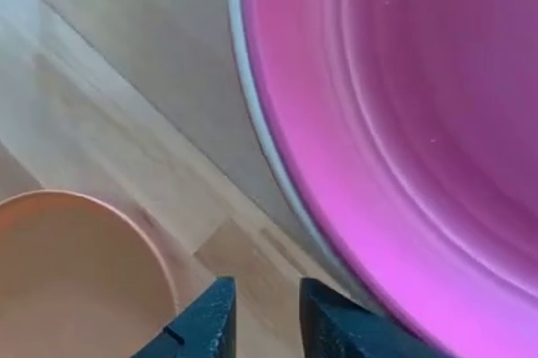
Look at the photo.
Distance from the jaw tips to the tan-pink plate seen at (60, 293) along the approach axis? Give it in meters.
0.176 m
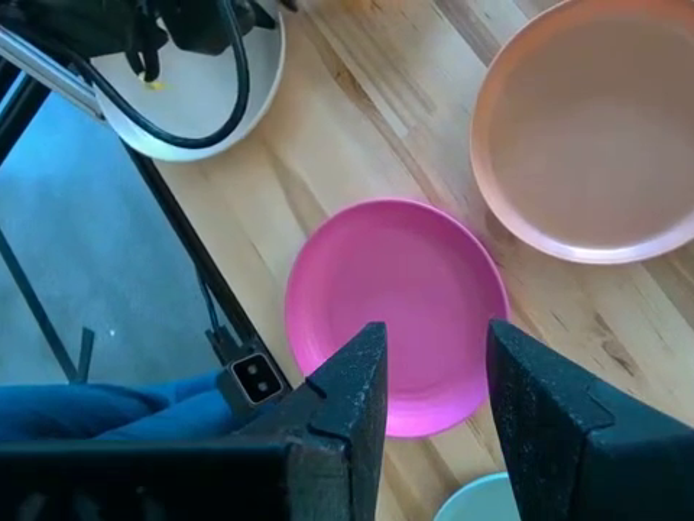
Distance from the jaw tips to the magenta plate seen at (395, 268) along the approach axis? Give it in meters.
0.279 m
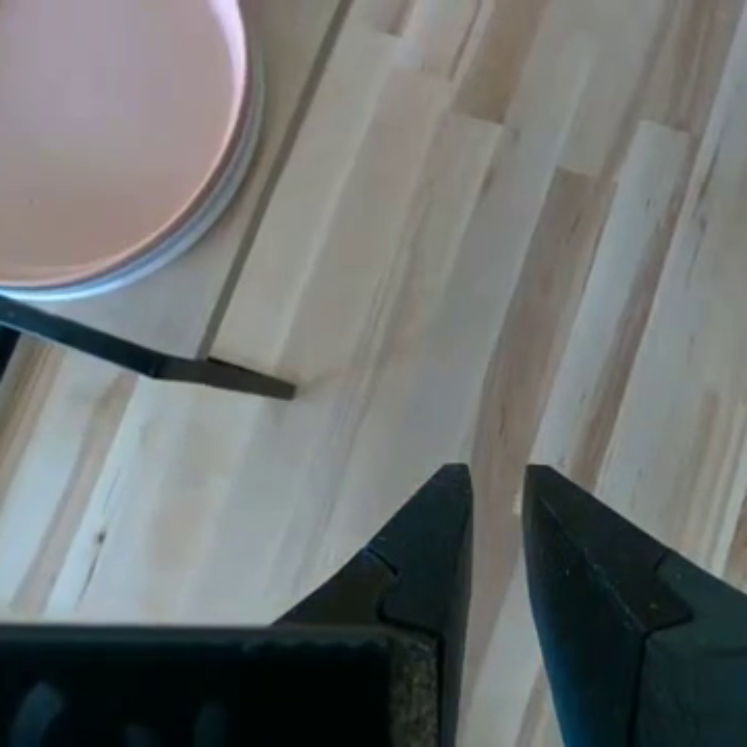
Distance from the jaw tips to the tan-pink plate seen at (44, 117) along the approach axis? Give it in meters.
0.253 m
